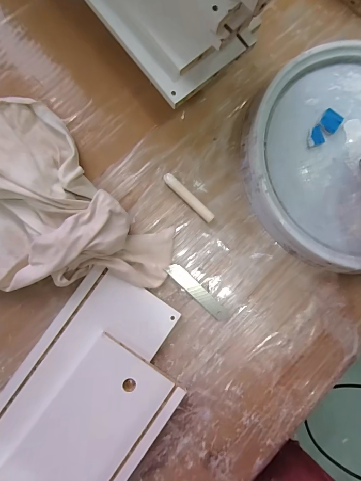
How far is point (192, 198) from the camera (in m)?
0.38
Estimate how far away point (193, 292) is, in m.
0.38
